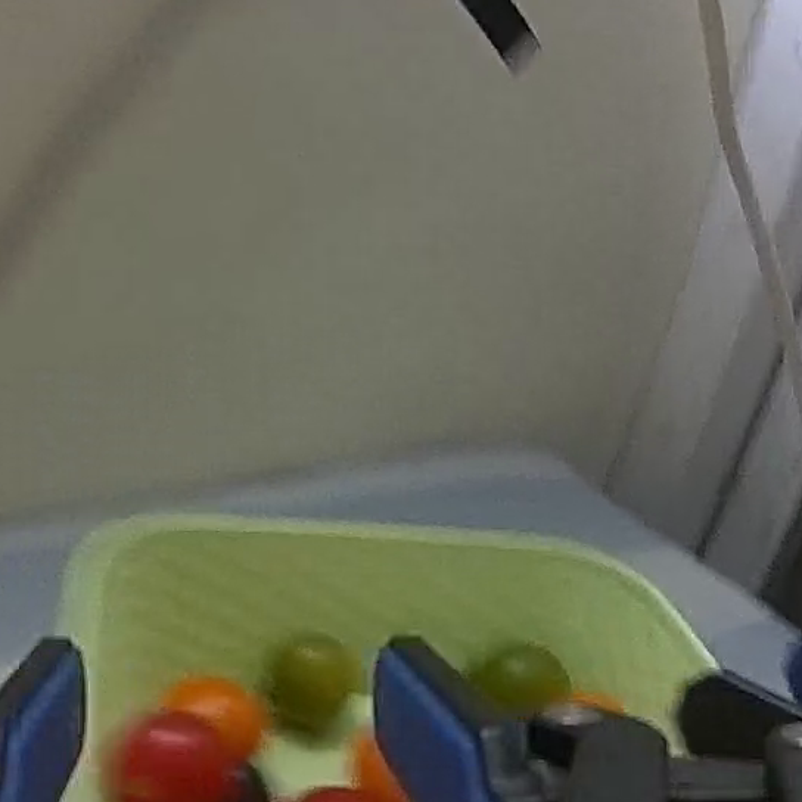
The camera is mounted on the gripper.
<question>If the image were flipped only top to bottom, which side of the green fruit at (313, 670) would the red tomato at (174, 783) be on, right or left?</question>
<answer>left</answer>
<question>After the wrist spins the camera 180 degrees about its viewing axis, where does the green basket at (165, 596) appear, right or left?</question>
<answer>right</answer>
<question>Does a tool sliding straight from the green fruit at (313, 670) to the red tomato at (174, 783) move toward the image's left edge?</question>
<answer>yes</answer>
